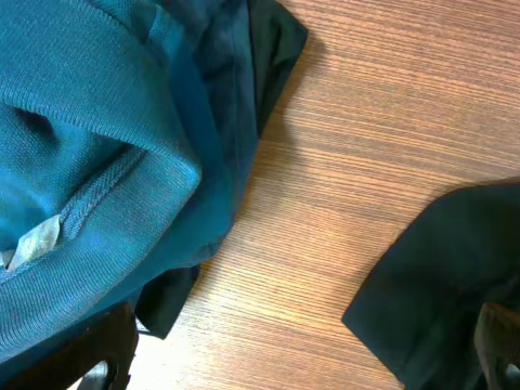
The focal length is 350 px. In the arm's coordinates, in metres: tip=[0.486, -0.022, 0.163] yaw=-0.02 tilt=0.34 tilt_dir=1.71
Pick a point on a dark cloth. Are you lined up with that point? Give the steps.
Dark cloth: pixel (278, 33)
Spot straight below the gripper: (320, 212)
Offset right in the picture ≈ -0.026 m
Offset up in the picture ≈ 0.116 m
Picture right, in the arm's axes = (cos(yaw), sin(yaw)) = (cos(-0.02), sin(-0.02)) = (1.000, -0.020)
Picture up, in the arm's axes = (-sin(yaw), cos(yaw)) = (0.020, 1.000)
Move = offset right × picture right + offset up × picture up = -0.026 × (1.000, -0.020) + 0.116 × (0.020, 1.000) = (-0.024, 0.117) m
Target = tip + move = (0.486, -0.022) + (-0.024, 0.117) = (0.462, 0.095) m
Length of the move = √((-0.024)² + 0.117²) = 0.119 m
Lined up (within 0.02 m)? 0.119 ≥ 0.02, so no
